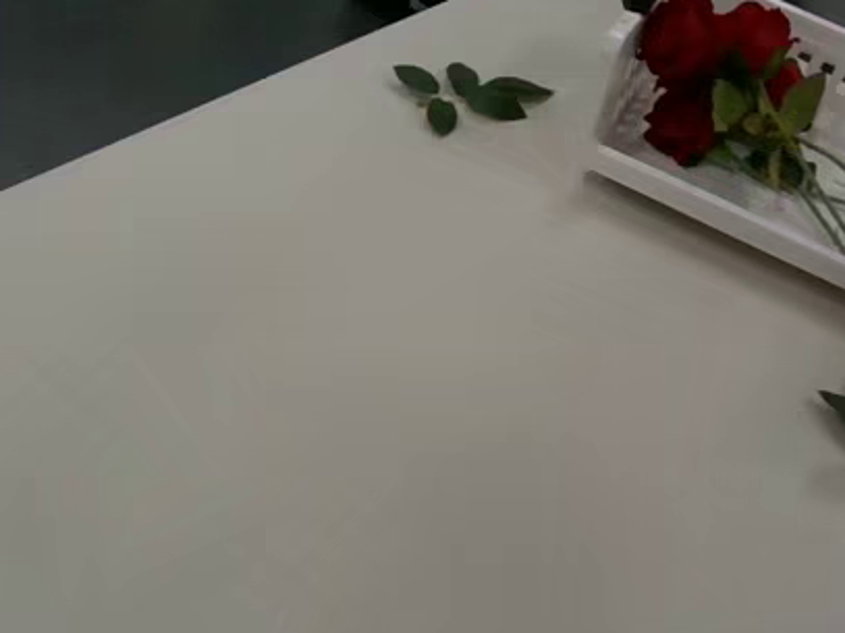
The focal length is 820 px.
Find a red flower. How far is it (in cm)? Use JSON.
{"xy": [756, 34], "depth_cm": 70.4}
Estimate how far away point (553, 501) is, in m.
0.48
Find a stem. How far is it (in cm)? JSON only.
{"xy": [808, 144], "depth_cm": 82.8}
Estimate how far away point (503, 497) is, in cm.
47.6
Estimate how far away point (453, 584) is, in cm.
43.3
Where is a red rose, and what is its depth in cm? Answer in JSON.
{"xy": [679, 125], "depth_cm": 72.9}
